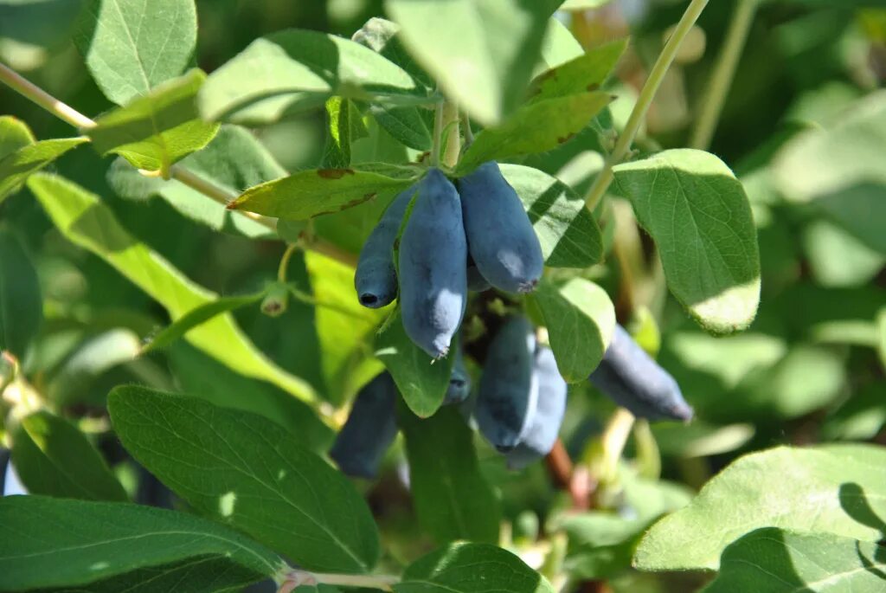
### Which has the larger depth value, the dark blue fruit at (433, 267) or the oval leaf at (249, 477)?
The oval leaf sits farther back.

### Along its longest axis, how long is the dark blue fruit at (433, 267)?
About 2.2 cm.

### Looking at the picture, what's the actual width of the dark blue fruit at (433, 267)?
0.8 cm, roughly.

